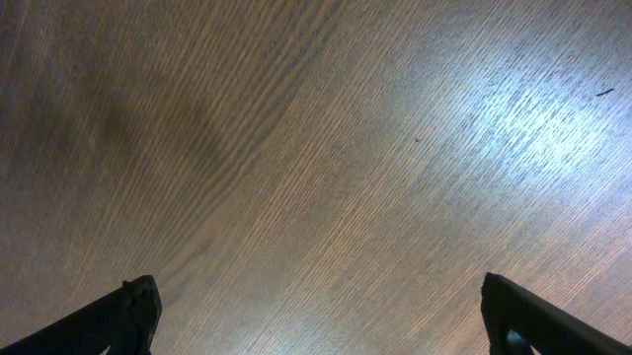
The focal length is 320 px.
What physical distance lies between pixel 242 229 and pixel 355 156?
0.311ft

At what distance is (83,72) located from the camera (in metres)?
0.186

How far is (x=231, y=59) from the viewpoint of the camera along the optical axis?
0.188m

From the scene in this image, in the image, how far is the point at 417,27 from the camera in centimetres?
18.6

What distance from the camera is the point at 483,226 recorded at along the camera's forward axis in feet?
0.776

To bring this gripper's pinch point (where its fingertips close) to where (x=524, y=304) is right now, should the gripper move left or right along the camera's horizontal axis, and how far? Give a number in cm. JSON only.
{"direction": "right", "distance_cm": 4.9}

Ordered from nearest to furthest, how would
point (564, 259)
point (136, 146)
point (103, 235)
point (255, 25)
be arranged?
point (255, 25) < point (136, 146) < point (103, 235) < point (564, 259)

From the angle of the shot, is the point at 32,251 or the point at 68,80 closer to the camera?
the point at 68,80

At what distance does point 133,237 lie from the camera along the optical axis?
226 mm

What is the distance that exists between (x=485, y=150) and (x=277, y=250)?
161 mm

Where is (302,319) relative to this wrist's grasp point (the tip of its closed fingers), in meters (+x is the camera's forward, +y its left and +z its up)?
(0.165, 0.008, -0.081)

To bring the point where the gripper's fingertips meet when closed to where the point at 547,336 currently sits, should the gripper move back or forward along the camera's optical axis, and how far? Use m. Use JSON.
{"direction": "back", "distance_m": 0.031}

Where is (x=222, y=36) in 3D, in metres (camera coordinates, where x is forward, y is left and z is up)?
(0.183, 0.052, 0.080)

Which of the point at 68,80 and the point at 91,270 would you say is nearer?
the point at 68,80

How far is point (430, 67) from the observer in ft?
0.638

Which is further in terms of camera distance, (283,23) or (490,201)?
(490,201)

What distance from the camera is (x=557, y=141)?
21.5cm

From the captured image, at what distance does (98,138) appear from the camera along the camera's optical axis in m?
0.200

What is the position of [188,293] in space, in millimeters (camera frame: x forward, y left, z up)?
(245, 96, -90)

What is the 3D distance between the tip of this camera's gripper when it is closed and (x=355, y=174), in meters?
0.131

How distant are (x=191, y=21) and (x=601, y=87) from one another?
0.843 feet

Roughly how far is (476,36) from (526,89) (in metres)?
0.049

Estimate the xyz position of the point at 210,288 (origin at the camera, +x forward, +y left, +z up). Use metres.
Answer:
(0.245, 0.078, -0.086)

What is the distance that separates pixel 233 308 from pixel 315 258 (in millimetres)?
78

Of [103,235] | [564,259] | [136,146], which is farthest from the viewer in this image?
[564,259]

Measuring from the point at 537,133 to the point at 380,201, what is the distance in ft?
0.373

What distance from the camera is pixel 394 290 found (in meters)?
0.254
